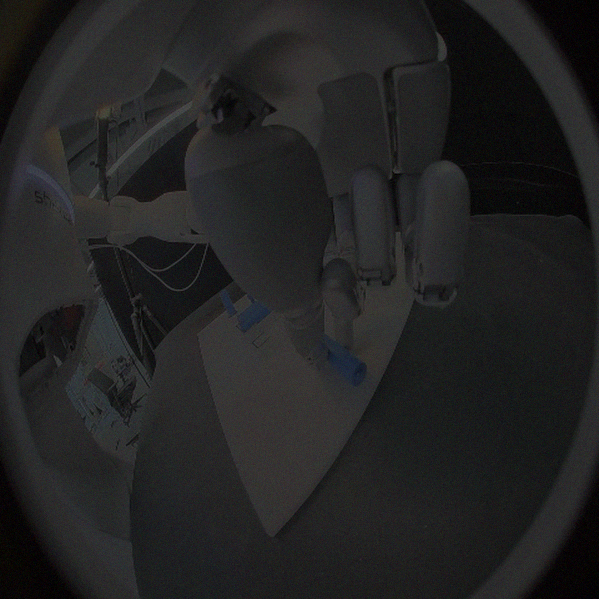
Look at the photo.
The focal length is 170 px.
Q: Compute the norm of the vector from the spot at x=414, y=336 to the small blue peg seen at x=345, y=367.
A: 6.1cm
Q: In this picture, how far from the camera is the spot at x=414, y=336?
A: 11.5cm
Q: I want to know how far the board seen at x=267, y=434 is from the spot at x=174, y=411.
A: 16.0cm
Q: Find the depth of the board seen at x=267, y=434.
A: 10.3cm
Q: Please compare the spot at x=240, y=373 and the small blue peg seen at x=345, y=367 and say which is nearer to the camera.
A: the small blue peg seen at x=345, y=367
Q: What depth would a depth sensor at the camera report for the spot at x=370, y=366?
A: 11.3cm
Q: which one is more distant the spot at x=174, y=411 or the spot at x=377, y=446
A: the spot at x=174, y=411
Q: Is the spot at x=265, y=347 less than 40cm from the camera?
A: yes
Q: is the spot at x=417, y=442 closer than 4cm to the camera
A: no
